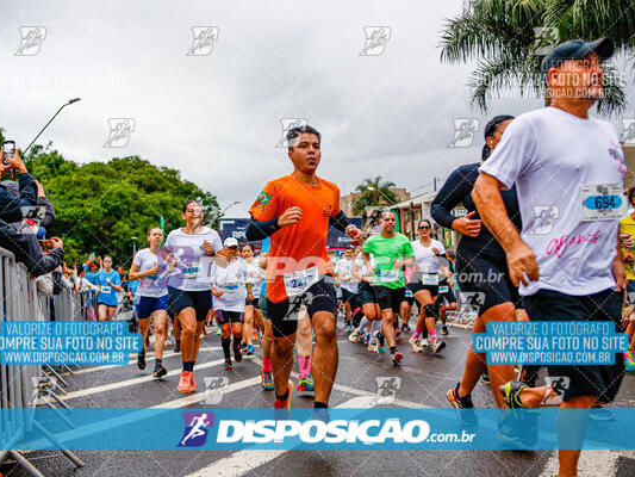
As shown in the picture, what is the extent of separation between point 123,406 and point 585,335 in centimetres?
473

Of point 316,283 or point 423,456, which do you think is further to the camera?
point 316,283

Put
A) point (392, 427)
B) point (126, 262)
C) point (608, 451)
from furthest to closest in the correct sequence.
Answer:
1. point (126, 262)
2. point (392, 427)
3. point (608, 451)

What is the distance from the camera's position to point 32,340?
408cm

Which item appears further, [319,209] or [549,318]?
[319,209]

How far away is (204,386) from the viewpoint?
6.58 meters

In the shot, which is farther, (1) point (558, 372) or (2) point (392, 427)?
(2) point (392, 427)

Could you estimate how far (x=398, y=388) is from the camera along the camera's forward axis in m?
5.80

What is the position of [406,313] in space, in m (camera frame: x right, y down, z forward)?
(2.02, 1.69, 11.99)

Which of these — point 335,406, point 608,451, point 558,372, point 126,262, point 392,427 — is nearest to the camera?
point 558,372

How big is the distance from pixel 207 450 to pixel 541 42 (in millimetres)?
13893

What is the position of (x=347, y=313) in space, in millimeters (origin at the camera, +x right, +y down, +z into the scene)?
(864, 2165, 15363)

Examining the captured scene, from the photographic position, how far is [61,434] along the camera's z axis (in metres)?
4.44

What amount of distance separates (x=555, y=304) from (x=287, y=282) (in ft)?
7.09

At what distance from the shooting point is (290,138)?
447 cm

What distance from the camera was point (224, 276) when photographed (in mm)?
9337

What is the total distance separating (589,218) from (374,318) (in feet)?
19.8

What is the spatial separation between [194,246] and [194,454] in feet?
12.9

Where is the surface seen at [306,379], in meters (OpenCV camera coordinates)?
(-0.13, 1.64, 6.13)

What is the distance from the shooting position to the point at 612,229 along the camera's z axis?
2830mm

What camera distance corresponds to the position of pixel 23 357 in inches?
148

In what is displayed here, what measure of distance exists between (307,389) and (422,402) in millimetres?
1571

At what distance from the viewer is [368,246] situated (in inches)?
339
